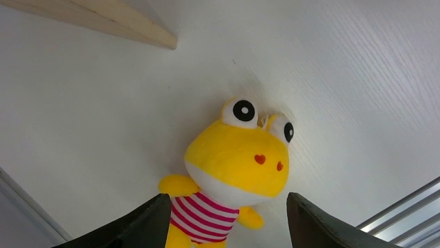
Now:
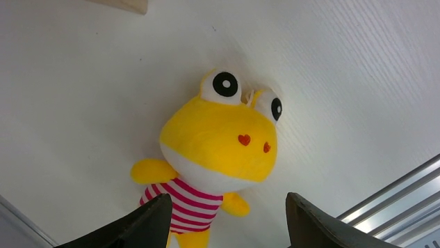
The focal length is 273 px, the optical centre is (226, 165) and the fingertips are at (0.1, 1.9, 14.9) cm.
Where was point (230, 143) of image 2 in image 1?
[247, 162]
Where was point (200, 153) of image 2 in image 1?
[220, 170]
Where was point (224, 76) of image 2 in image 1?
[242, 104]
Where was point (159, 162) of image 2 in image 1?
[183, 178]
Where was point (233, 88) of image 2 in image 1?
[250, 113]
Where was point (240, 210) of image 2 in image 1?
[255, 223]
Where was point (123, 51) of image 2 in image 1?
[154, 81]
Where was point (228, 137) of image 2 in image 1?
[245, 156]
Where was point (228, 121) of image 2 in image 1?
[245, 142]
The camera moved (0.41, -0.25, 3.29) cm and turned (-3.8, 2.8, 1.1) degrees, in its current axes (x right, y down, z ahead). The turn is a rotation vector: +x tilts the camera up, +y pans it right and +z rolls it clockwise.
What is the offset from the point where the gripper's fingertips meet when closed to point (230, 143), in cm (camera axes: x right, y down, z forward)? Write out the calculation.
Match in image 1: (247, 162)
Lens distortion: small
With the camera's turn undone = (247, 162) rotated by (3.8, -2.8, -1.1) degrees = (233, 144)
Parallax in x = 233 - 230 = 3 px, too small to triangulate
Depth by eye ≈ 24.1 cm
Right of the camera = (x - centre x) · depth / focal length = (230 - 226) · 24.1 / 273 = 0.4 cm
Down from the camera = (y - centre y) · depth / focal length = (143 - 165) · 24.1 / 273 = -1.9 cm
Offset = (right, down, depth) - fingertips = (0.4, -1.9, 24.1) - (0.1, 1.9, 14.9) = (0.3, -3.8, 9.2) cm
Between the fingers? no
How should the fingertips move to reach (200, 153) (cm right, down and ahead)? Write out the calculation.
Match in image 1: (220, 170)
Lens distortion: small
With the camera's turn undone = (220, 170) rotated by (3.8, -2.8, -1.1) degrees = (207, 152)
Parallax in x = 207 - 200 = 7 px, too small to triangulate
Depth by eye ≈ 24.3 cm
Right of the camera = (x - centre x) · depth / focal length = (200 - 226) · 24.3 / 273 = -2.3 cm
Down from the camera = (y - centre y) · depth / focal length = (153 - 165) · 24.3 / 273 = -1.1 cm
Offset = (right, down, depth) - fingertips = (-2.3, -1.1, 24.3) - (0.1, 1.9, 14.9) = (-2.4, -3.0, 9.4) cm
Between the fingers? no
